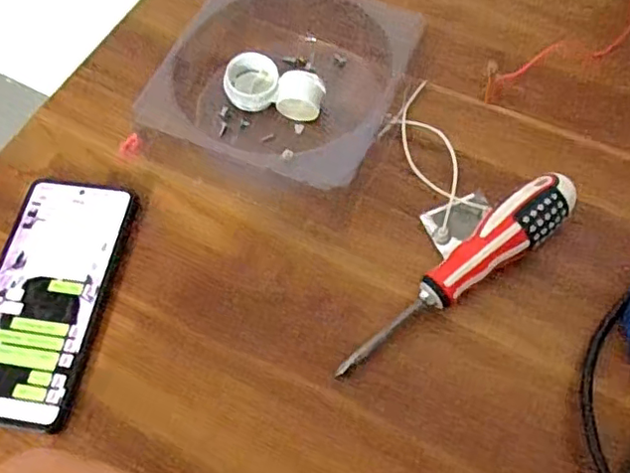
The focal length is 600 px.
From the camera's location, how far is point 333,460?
0.344m

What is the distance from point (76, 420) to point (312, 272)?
168 millimetres

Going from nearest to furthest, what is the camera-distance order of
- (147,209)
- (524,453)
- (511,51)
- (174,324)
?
(524,453)
(174,324)
(147,209)
(511,51)

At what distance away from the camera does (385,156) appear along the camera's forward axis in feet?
1.385

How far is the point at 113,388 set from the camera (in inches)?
14.22

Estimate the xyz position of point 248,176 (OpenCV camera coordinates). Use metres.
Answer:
(-0.047, -0.043, 0.426)

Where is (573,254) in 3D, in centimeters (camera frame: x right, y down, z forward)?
(16.5, 1.2, 38.2)

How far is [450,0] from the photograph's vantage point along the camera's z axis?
50.0cm

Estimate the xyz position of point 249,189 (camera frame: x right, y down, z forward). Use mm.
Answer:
(-46, -33, 423)

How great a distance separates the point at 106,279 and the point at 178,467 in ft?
0.422

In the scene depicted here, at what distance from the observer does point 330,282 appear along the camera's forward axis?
0.390 metres

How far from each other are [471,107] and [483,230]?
122 millimetres

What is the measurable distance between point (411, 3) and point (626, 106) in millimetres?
188

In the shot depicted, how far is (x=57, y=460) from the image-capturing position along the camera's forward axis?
1.010 feet

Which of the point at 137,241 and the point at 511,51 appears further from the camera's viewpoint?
the point at 511,51

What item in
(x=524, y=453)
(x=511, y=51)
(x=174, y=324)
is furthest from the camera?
(x=511, y=51)

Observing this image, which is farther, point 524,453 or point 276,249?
point 276,249

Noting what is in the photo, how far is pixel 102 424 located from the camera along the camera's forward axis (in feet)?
1.154

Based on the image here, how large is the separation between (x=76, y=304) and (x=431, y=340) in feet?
0.737

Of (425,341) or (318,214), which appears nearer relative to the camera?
(425,341)

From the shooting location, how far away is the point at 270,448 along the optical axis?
0.349 m

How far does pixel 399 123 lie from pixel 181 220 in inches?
6.68

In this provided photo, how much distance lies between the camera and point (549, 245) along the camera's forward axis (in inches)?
15.22
